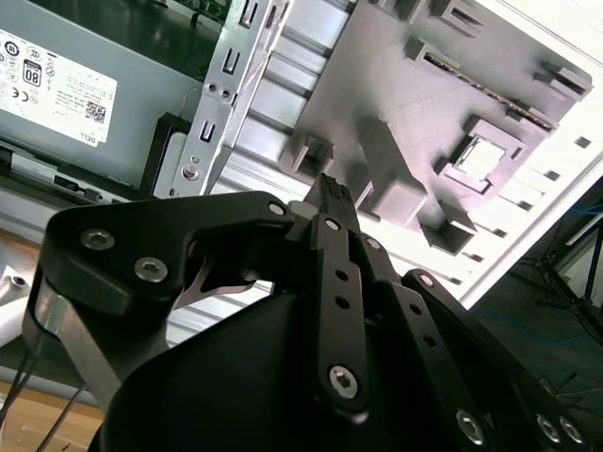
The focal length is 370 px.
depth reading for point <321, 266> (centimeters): 9.6
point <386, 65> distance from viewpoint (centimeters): 32.8
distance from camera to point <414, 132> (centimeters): 35.8
